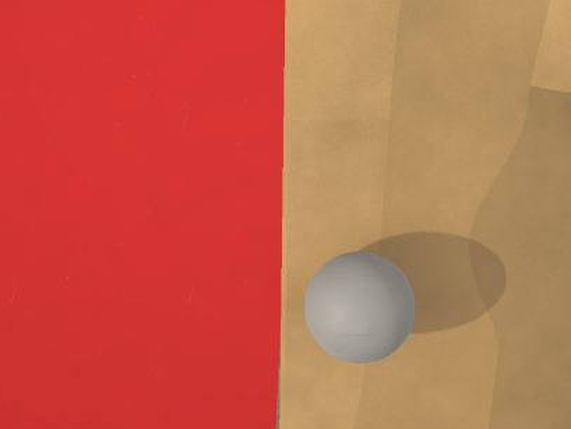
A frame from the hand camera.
Q: Camera distance of the ball seen at (359, 308)? [cm]
A: Its depth is about 23.9 centimeters.
Q: Say the depth of the spot at pixel (92, 196). [cm]
A: Close to 124.2 centimeters.
Q: How far off is the spot at pixel (258, 66) from whoever took this picture? [cm]
A: Estimated at 117.5 centimeters.
Q: How far from the spot at pixel (92, 196) is the spot at pixel (84, 182)? [cm]
A: I'd say 2.9 centimeters.
